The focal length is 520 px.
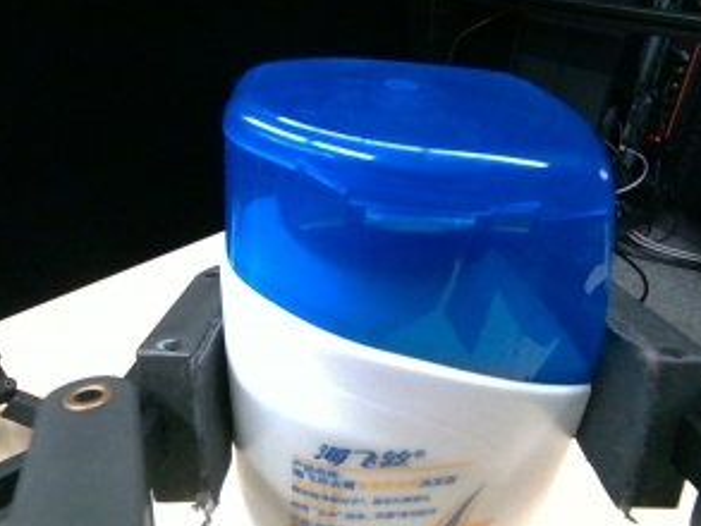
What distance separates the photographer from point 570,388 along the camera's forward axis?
0.249 feet

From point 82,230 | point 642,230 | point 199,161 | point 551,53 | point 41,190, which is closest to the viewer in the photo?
point 41,190

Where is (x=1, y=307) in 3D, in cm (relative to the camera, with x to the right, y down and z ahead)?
(-60.3, 7.6, 88.4)

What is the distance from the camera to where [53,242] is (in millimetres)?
897

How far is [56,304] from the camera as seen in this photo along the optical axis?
0.47 meters

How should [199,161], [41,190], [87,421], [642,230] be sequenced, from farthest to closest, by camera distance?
[642,230], [199,161], [41,190], [87,421]

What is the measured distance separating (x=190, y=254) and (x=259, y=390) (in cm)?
47.2

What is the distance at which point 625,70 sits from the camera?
1.44 m

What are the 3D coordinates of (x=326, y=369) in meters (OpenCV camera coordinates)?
(-0.003, 0.014, 0.067)

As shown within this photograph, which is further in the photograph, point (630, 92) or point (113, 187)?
point (630, 92)

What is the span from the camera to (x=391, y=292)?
0.204 feet

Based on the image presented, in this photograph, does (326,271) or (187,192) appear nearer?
(326,271)

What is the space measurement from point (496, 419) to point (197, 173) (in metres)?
1.04

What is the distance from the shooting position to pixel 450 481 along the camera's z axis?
0.07 metres

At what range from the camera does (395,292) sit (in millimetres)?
62

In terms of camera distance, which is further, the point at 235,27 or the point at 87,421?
the point at 235,27

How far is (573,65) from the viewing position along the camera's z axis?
46.22 inches

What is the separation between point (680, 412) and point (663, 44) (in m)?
1.77

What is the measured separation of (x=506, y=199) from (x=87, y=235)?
1.01 m

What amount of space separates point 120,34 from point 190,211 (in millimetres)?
359

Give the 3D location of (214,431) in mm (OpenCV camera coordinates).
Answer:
(-21, 26, 79)

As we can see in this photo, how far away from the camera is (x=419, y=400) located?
6.7 centimetres

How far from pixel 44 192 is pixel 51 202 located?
0.069 feet
